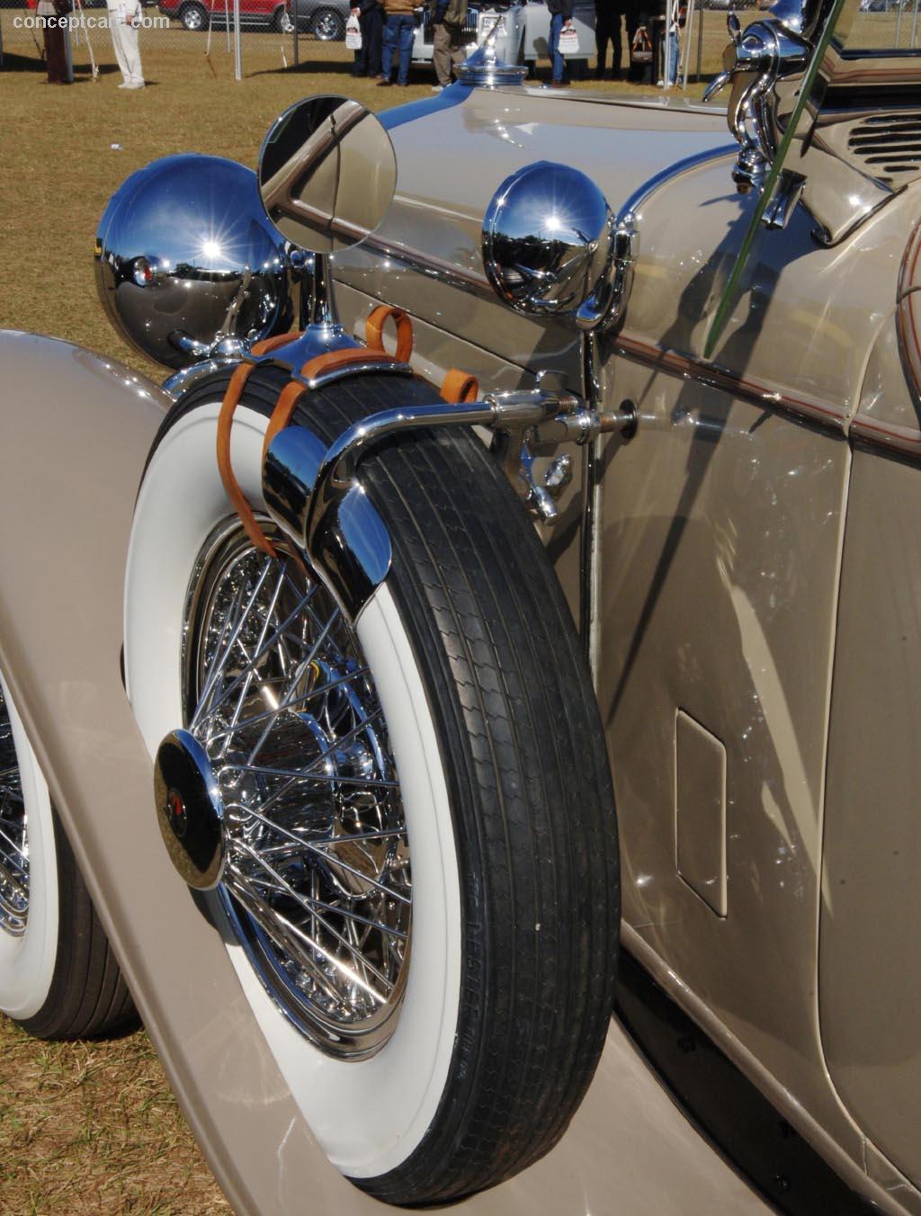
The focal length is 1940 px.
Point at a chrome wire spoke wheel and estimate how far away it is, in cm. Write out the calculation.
Position in the image: (299, 791)
Endpoints: (234, 521), (358, 1053)
Size in pixels = √((358 − 234)² + (1053 − 521)²) = 546 px
True size ≈ 47.6 cm
Distance = focal length × true size / size in pixels = 1940 × 47.6 / 546 = 169.1 cm
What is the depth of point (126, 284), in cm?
205.5
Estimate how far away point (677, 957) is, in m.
1.613
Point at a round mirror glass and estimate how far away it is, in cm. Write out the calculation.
Position in the image: (326, 173)
Endpoints: (320, 252), (332, 96)
Size in pixels = √((332 − 320)² + (252 − 96)²) = 156 px
True size ≈ 12.9 cm
Distance = focal length × true size / size in pixels = 1940 × 12.9 / 156 = 160.4 cm
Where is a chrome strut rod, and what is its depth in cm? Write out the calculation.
Position in the image: (344, 501)
Endpoints: (281, 527), (628, 414)
Size in pixels = √((628 − 281)² + (527 − 414)²) = 365 px
True size ≈ 27.4 cm
Distance = focal length × true size / size in pixels = 1940 × 27.4 / 365 = 145.6 cm
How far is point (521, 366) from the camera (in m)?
1.767
